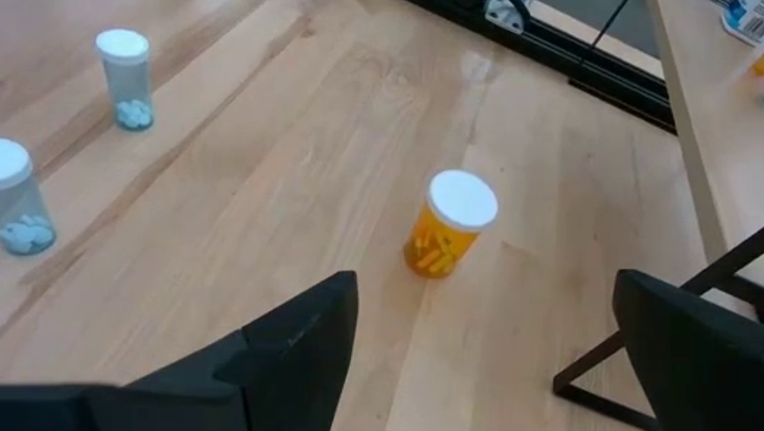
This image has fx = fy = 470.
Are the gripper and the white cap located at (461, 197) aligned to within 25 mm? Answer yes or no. No
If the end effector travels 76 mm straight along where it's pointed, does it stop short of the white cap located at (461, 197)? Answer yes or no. Yes
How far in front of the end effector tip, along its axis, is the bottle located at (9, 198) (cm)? 10.3
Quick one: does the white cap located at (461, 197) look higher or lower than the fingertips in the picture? Higher
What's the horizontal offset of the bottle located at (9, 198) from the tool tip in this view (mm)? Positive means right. -207
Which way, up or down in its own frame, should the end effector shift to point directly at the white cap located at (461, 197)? down
